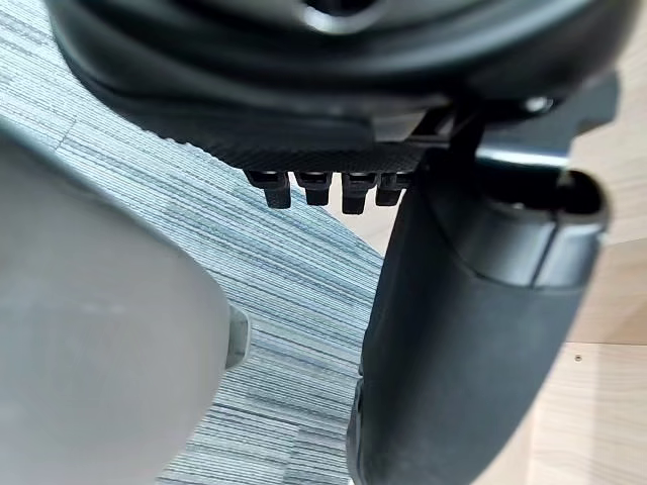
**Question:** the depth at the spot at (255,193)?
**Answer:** The camera is 53.3 centimeters from the spot at (255,193).

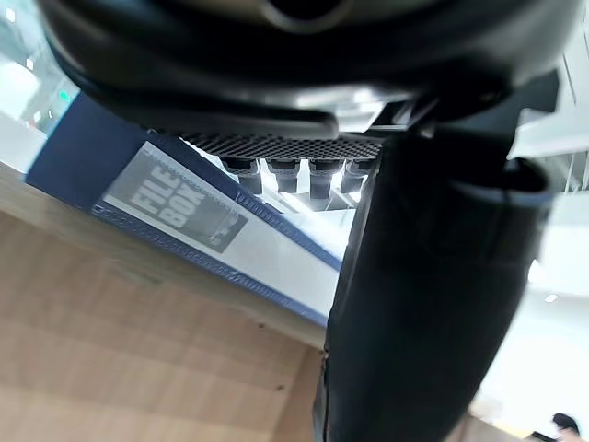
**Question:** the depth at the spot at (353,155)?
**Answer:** The camera is 7.7 centimeters from the spot at (353,155).

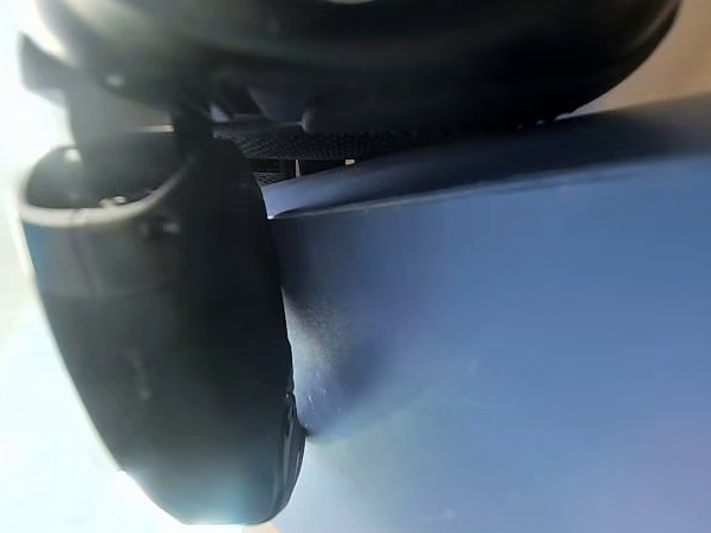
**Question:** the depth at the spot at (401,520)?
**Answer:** The camera is 7.3 centimeters from the spot at (401,520).

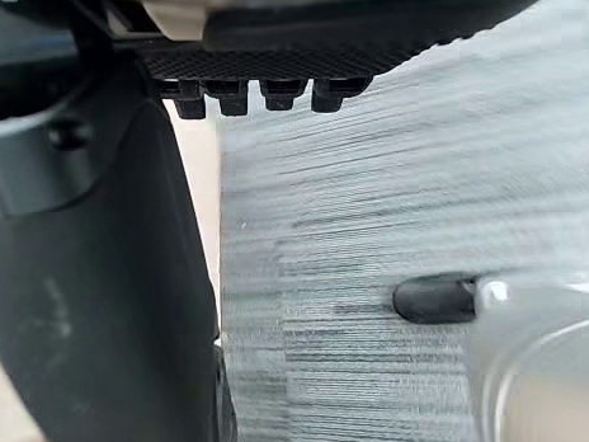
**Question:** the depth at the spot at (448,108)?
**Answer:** The camera is 62.5 centimeters from the spot at (448,108).

